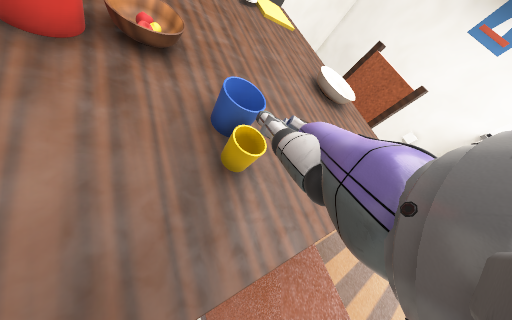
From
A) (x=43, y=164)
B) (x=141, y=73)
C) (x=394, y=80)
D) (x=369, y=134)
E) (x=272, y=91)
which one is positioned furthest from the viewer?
(x=394, y=80)

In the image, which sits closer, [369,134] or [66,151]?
[66,151]

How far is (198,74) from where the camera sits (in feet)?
1.283

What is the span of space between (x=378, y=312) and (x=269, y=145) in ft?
5.078

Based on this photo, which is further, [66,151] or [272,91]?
[272,91]

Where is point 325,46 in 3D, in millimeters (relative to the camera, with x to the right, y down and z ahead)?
(1103, -1801, 2888)

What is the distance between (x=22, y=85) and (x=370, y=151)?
0.364 meters

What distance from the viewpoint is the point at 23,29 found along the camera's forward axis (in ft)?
0.814

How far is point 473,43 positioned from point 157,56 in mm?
2822

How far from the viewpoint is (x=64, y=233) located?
0.174 metres

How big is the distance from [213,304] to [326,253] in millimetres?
1260

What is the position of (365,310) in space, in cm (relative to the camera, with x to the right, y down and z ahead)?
(70.4, 96.7, 116.9)

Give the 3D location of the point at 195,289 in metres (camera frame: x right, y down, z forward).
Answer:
(-0.067, 0.144, 0.202)

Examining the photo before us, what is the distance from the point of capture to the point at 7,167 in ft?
0.579

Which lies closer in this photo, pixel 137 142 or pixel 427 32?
pixel 137 142

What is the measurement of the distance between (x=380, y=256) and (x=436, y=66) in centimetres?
287.9

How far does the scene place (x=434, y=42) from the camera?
194.8 centimetres

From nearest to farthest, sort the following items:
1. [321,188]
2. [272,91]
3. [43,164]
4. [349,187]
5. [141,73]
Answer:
[349,187]
[321,188]
[43,164]
[141,73]
[272,91]

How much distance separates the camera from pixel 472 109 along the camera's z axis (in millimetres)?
1791

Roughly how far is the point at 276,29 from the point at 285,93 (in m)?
0.476

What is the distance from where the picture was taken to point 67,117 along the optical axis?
0.224 m

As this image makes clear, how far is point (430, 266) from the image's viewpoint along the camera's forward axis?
36 mm

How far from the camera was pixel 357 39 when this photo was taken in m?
2.522
